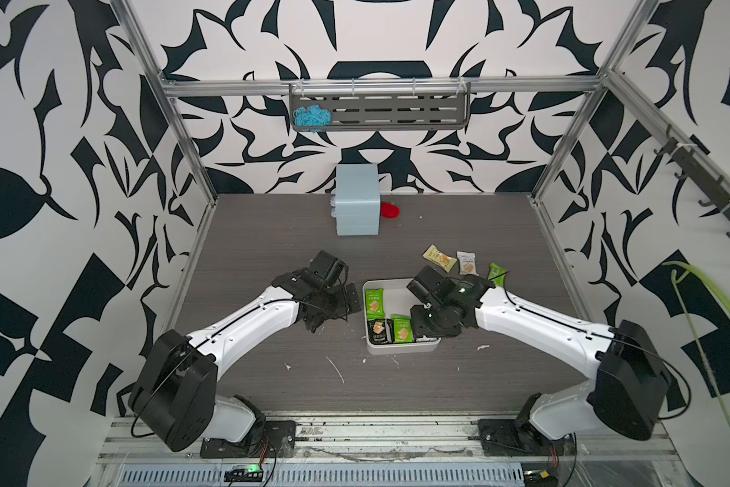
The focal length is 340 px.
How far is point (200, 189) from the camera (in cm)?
120.0
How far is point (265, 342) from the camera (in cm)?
54.9
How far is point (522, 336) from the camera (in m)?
0.524
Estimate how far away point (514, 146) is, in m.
1.121
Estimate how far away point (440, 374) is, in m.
0.845
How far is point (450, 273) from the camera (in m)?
1.021
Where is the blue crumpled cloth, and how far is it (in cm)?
(313, 118), 92.5 cm
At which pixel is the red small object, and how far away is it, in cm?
(388, 210), 117.5 cm
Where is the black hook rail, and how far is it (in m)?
(717, 191), 0.602 m
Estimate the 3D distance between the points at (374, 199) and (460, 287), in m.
0.448
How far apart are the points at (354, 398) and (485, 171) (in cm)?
83.9
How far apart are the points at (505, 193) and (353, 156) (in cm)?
57.0
